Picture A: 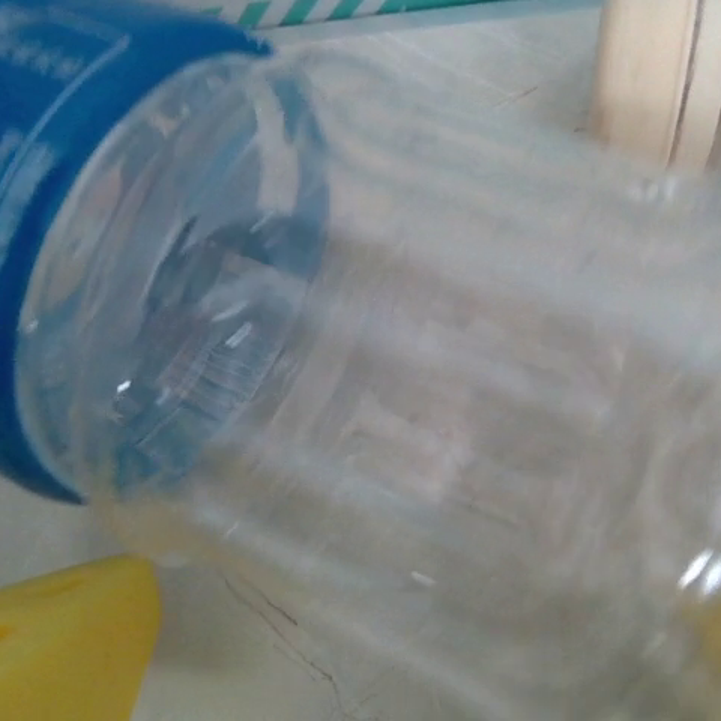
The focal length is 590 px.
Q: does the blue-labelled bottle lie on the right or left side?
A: Right.
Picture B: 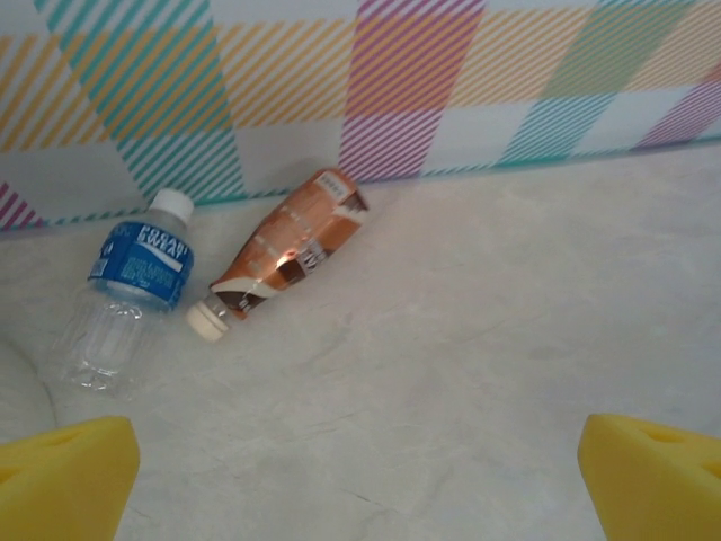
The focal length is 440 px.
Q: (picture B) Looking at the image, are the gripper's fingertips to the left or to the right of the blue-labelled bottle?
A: Right.
